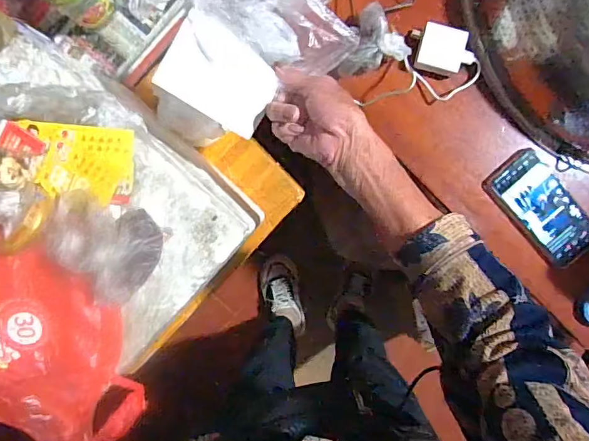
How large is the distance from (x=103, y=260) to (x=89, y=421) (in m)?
0.18

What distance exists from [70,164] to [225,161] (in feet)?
1.00

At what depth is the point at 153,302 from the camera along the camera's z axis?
0.47 meters

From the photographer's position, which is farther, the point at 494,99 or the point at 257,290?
the point at 257,290

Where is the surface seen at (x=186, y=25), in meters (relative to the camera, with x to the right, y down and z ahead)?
(-0.091, -0.164, 0.412)

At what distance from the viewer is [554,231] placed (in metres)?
0.64

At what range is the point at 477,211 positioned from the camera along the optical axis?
65.8 cm

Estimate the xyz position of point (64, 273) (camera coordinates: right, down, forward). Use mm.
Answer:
(-220, 52, 455)

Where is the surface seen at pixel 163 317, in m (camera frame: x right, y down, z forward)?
(-0.132, 0.100, 0.475)

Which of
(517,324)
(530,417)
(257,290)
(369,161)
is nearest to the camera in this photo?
(530,417)

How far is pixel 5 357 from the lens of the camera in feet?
1.51

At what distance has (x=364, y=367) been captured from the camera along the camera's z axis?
82.5cm

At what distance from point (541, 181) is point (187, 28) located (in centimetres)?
50.2

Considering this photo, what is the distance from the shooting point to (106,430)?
47.9 cm

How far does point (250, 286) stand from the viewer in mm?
1316

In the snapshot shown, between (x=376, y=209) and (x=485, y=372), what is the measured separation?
165 millimetres

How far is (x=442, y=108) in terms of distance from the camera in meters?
0.64

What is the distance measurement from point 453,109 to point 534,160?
0.13m

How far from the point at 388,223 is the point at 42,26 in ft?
2.10

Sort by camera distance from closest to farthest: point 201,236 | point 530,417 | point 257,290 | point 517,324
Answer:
point 530,417 → point 517,324 → point 201,236 → point 257,290

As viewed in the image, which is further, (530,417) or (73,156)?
(73,156)

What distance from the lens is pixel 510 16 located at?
585 mm

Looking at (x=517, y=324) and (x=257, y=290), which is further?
(x=257, y=290)
